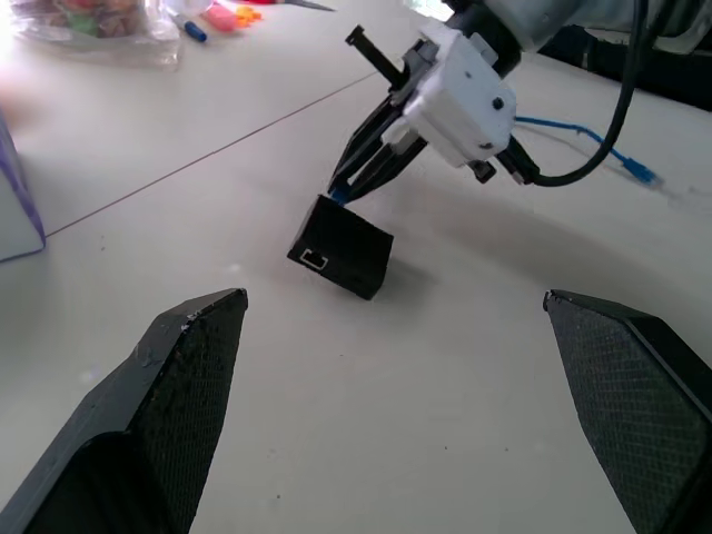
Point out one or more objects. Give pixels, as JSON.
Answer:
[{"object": "cable", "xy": [580, 131]}]

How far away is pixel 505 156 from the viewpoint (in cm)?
23.5

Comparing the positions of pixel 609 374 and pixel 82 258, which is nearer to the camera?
pixel 609 374

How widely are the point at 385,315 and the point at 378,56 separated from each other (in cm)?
13.8

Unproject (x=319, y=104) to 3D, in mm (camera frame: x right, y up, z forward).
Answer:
(-36, 162, 427)

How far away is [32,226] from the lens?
0.235 metres

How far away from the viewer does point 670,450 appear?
6.2 cm

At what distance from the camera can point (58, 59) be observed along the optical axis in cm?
40.5

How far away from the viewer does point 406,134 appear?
0.240m

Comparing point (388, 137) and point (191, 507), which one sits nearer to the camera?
point (191, 507)

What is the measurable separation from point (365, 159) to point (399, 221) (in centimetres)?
6.2

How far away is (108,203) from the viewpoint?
284 millimetres

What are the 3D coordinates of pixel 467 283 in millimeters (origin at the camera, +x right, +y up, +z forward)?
(70, -8, 279)

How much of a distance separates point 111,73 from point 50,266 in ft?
0.807

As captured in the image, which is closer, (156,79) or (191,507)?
(191,507)

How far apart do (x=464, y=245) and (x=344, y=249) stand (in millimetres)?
101

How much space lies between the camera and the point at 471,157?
0.200 meters

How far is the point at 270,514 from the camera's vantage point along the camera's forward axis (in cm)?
16.9
